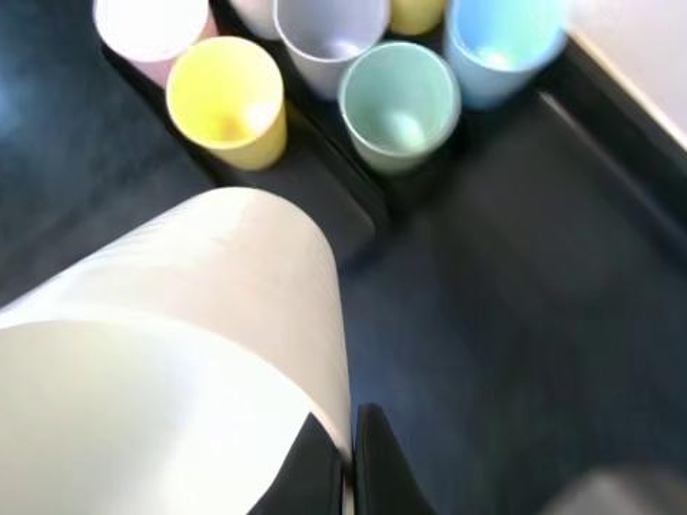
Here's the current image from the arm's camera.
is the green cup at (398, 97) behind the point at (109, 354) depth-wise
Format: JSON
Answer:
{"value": true}
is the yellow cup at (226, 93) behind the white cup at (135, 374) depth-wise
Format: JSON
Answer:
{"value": true}
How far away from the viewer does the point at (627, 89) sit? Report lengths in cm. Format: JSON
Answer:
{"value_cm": 31.4}
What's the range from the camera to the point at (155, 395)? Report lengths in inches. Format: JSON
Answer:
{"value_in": 4.4}
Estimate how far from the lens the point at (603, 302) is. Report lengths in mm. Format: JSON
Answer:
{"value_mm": 349}
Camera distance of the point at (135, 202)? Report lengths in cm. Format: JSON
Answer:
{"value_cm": 37.9}
